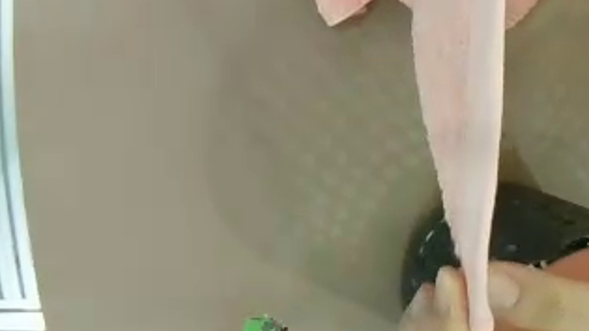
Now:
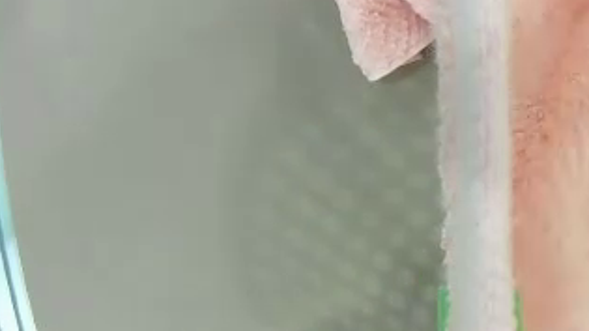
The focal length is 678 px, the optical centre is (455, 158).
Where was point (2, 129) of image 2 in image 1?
[16, 64]
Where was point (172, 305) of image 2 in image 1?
[154, 217]
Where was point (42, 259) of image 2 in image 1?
[42, 178]
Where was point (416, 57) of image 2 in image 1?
[363, 8]
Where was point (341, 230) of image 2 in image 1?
[298, 151]
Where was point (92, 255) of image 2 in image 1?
[87, 173]
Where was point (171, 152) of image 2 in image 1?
[162, 83]
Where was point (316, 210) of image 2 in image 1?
[279, 134]
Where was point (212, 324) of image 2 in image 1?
[187, 234]
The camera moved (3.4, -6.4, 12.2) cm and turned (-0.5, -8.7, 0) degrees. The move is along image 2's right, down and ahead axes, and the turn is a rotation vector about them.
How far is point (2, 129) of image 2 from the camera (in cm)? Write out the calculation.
In image 1: (16, 64)
Lens distortion: too large to triangulate
Estimated depth ≈ 41.7 cm
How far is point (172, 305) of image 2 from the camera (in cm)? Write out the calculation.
In image 1: (154, 217)
Lens distortion: too large to triangulate
Estimated depth ≈ 47.8 cm
